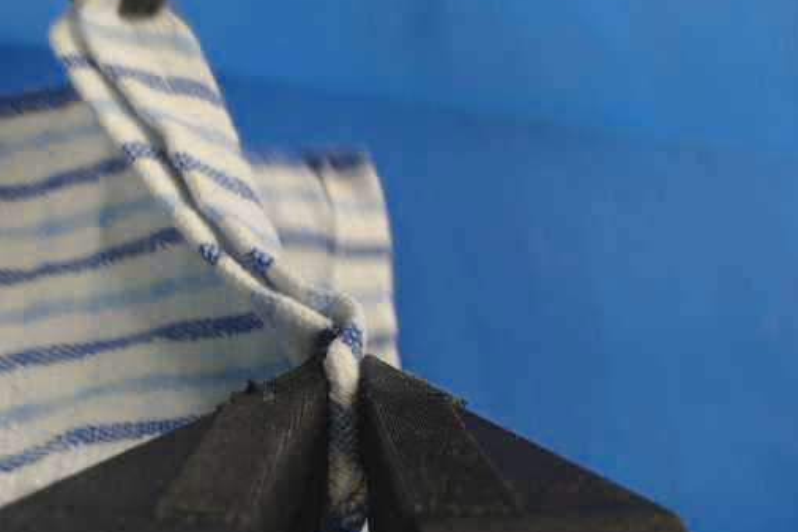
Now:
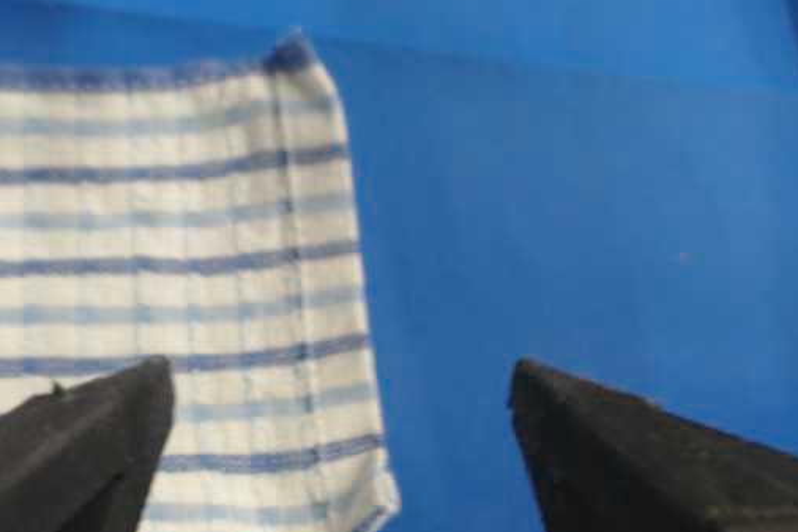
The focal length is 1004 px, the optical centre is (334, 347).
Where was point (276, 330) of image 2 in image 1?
hidden
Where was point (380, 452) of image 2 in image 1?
out of view
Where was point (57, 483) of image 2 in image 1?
on the gripper
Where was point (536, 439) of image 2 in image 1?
on the gripper
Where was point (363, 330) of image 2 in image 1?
hidden
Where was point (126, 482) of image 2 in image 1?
on the gripper
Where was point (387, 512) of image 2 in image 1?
out of view
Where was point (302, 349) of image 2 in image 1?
hidden
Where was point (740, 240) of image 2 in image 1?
out of view
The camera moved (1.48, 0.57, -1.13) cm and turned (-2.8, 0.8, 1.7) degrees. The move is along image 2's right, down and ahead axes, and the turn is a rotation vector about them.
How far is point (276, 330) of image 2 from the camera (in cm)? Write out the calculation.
Same point in image 1: hidden, so can't triangulate
Estimated depth ≈ 26.0 cm
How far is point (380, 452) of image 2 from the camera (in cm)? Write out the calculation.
Same point in image 1: out of view, so can't triangulate
Estimated depth ≈ 24.9 cm
